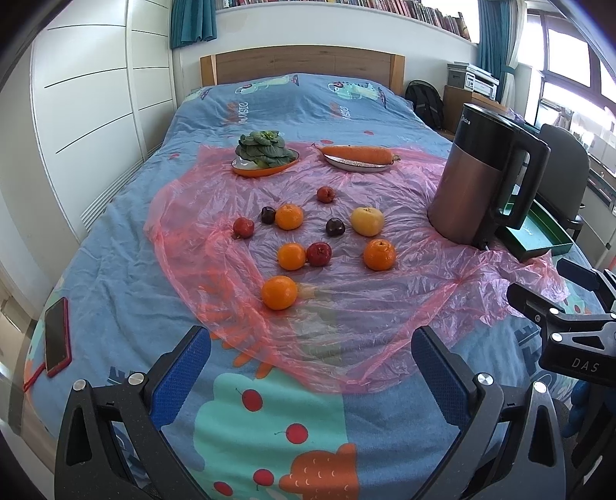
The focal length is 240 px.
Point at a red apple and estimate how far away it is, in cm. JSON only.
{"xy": [319, 252], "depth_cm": 31.0}
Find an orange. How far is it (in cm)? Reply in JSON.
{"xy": [279, 292], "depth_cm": 26.4}
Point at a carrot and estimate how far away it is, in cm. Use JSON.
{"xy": [375, 155], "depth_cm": 54.5}
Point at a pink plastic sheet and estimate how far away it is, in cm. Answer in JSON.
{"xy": [343, 337], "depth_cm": 24.0}
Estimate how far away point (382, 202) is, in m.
0.42
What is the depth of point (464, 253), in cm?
32.2
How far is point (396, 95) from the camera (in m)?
1.46
